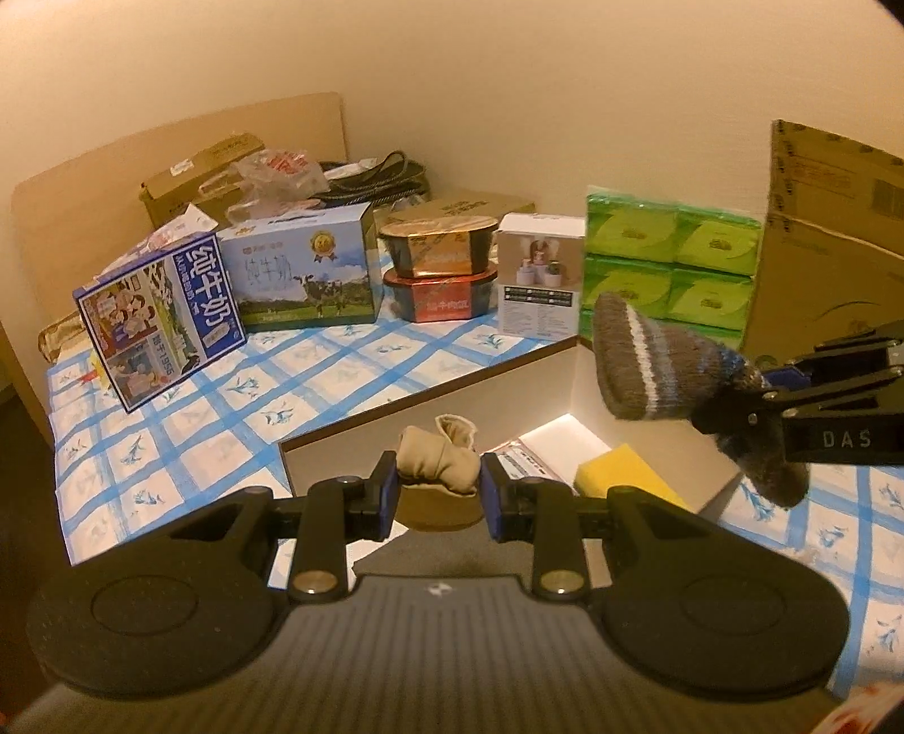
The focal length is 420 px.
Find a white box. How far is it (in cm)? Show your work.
Pixel: (539, 282)
Endpoints: (535, 337), (541, 214)
Size in the image = √((541 − 535)² + (337 − 214)²) = 123 px
Real size ≈ 19.9 cm
Depth = focal length × real size / size in the image = 420 × 19.9 / 123 = 68.0 cm
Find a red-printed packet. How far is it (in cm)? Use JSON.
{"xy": [520, 458], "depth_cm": 45.9}
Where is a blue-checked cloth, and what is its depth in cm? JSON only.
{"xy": [187, 428], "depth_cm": 53.6}
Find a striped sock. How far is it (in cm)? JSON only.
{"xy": [649, 361], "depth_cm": 17.4}
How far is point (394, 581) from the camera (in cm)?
6.0
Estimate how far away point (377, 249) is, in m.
0.752
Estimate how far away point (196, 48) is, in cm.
100.4
